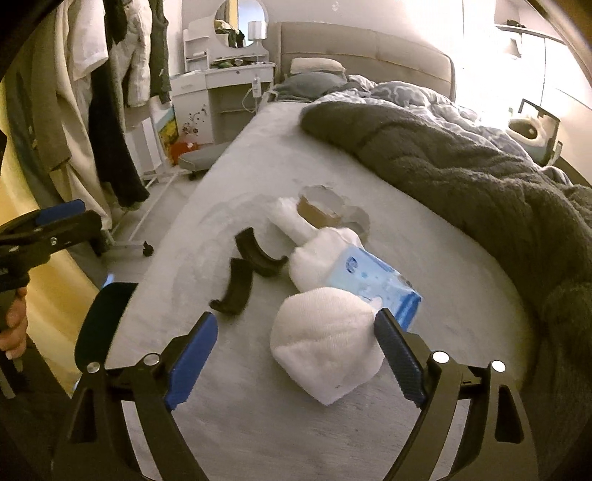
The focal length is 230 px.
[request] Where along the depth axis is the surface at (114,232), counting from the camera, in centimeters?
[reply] 87.2
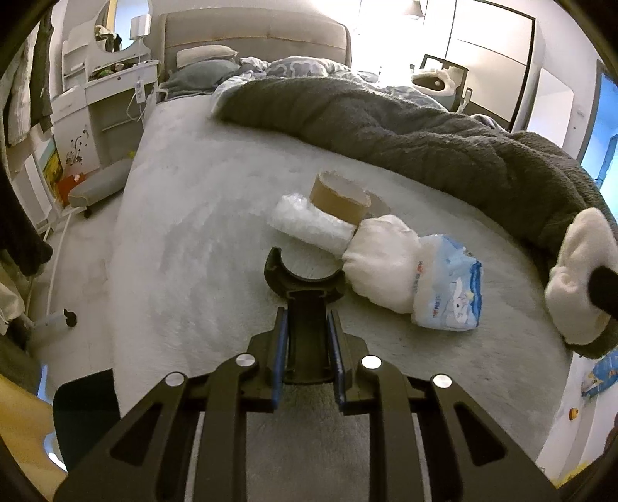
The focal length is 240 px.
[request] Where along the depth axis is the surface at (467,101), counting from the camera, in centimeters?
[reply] 129.3
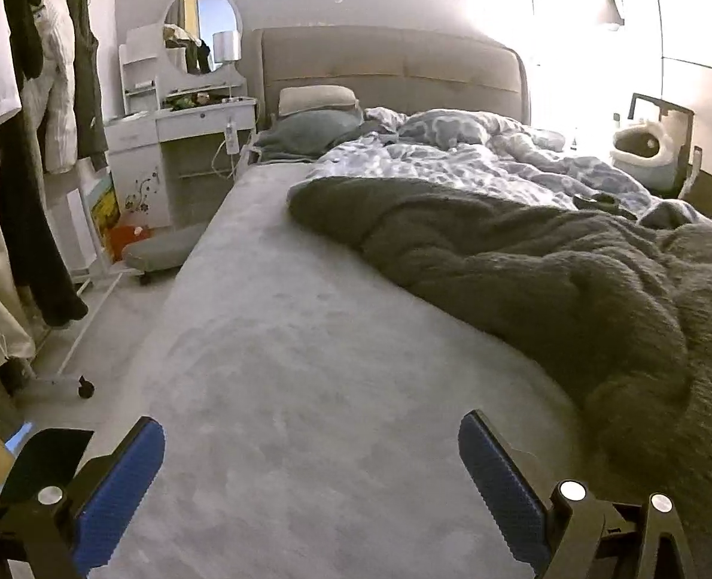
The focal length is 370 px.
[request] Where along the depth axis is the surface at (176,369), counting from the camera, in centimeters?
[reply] 32.3
